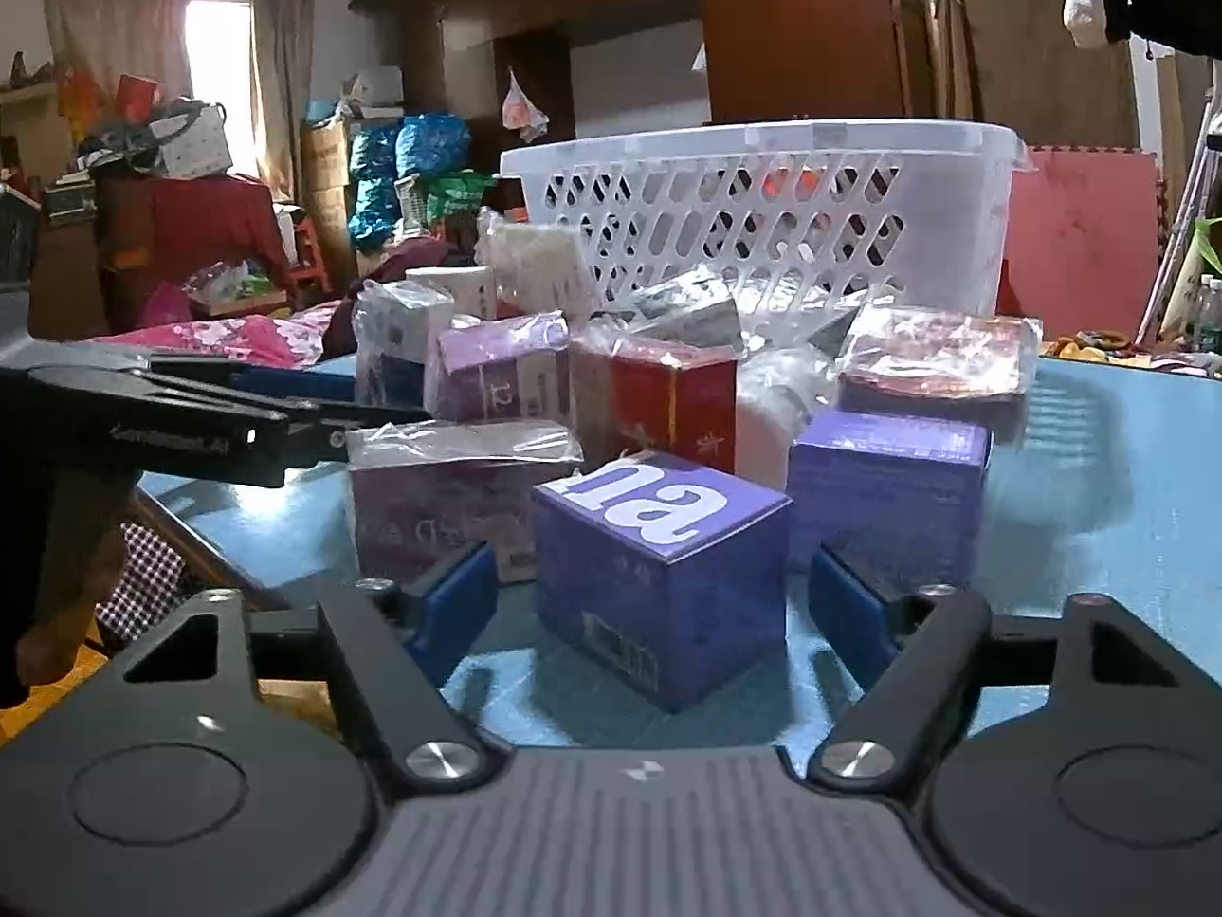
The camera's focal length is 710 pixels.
Tell me how wide the purple box at [661, 557] is. Use a full sentence.
=> From the image, the width of the purple box at [661, 557] is estimated at 0.057 m.
How far is the white slotted basket at [813, 210] away from the purple box at [661, 557]? Use a full sentence.
=> The real-world distance between the white slotted basket at [813, 210] and the purple box at [661, 557] is approximately 0.203 m.
